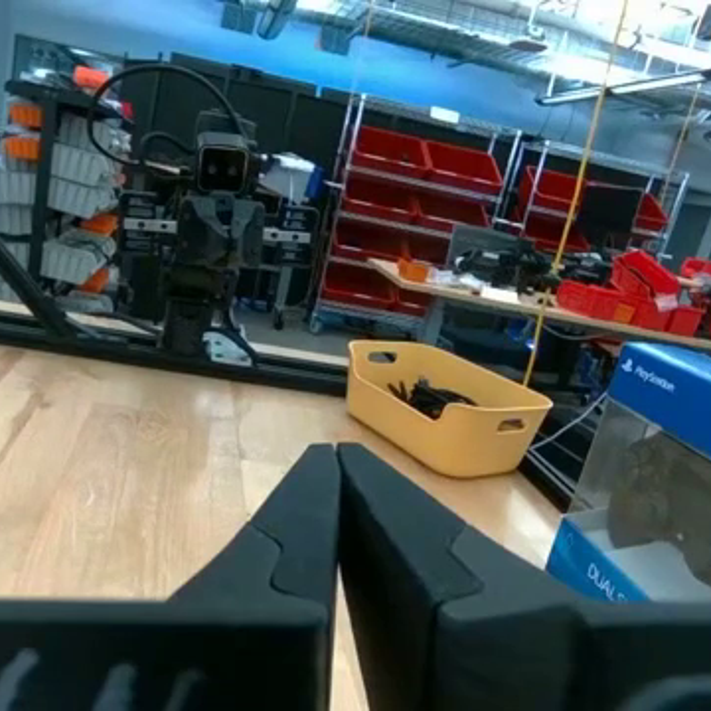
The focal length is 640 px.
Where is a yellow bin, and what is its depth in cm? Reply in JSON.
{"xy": [471, 443], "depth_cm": 58.4}
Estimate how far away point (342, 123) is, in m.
4.43
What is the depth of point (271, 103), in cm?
442.0
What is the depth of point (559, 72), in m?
4.76
